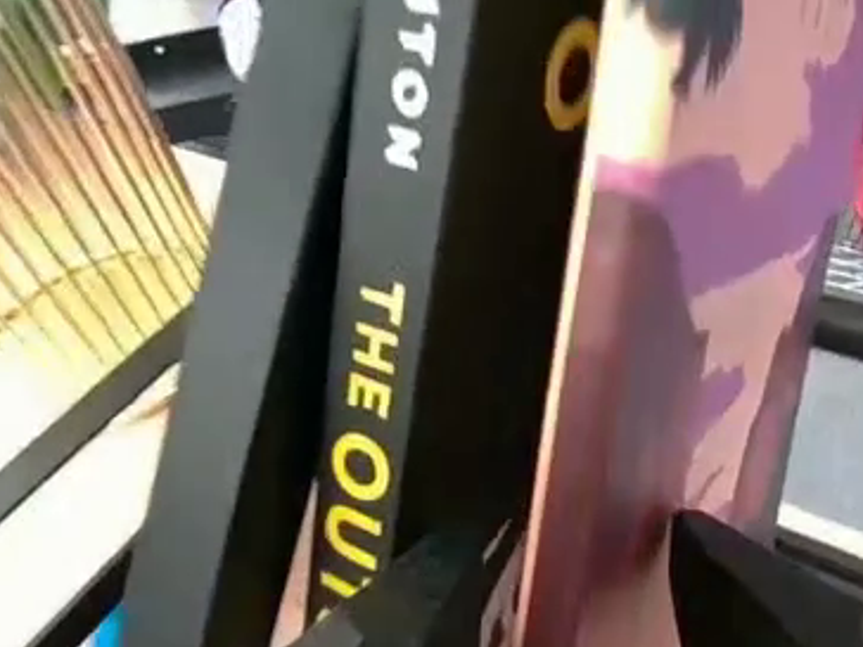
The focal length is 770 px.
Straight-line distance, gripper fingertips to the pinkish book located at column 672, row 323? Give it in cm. 3.5 cm
